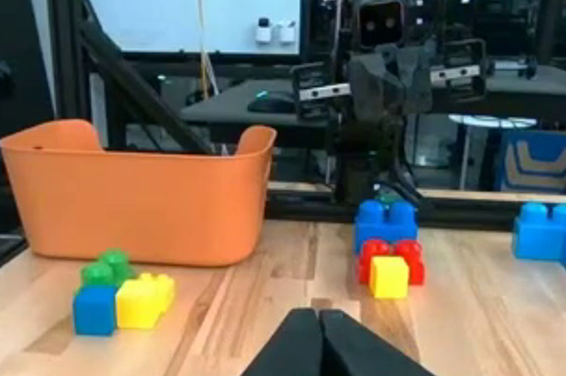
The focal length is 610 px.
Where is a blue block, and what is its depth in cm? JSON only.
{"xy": [95, 295], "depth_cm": 48.0}
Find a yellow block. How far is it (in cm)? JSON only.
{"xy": [390, 267], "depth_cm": 55.9}
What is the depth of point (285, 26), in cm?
316.9
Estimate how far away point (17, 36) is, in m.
3.02
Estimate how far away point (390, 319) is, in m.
0.52
